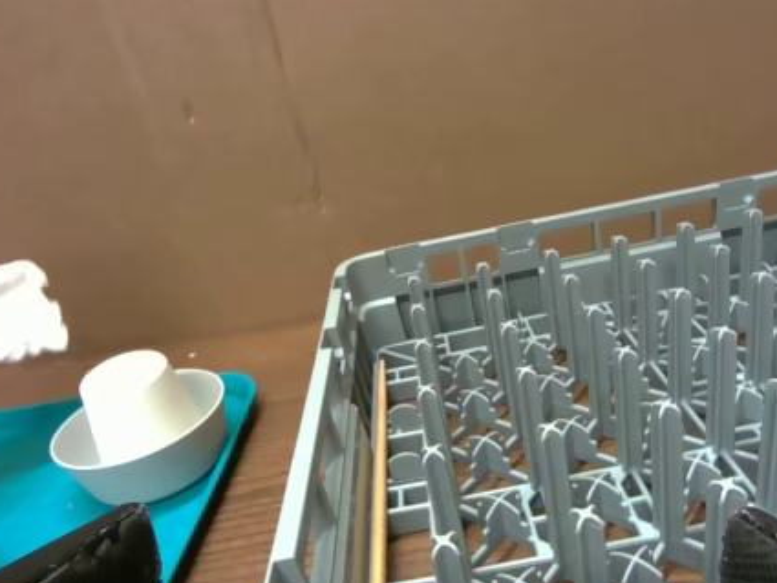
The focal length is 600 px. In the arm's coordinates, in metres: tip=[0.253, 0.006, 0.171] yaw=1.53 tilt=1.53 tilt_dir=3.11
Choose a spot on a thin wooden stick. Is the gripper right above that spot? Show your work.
Thin wooden stick: at (383, 479)
Where the gripper would land: below the picture
Offset right in the picture ~ -0.066 m
Offset up in the picture ~ 0.211 m
Picture right, in the arm's axes = (cos(yaw), sin(yaw)) = (cos(1.53), sin(1.53)) = (0.041, 0.999)
Picture up, in the arm's axes = (-sin(yaw), cos(yaw)) = (-0.999, 0.041)
Move = offset right * picture right + offset up * picture up = -0.066 * (0.041, 0.999) + 0.211 * (-0.999, 0.041) = (-0.213, -0.057) m
Target = tip + move = (0.253, 0.006) + (-0.213, -0.057) = (0.040, -0.051) m
Distance to move = sqrt((-0.213)**2 + (-0.057)**2) = 0.220 m
Lined up (within 0.02 m)? 0.220 >= 0.02, so no
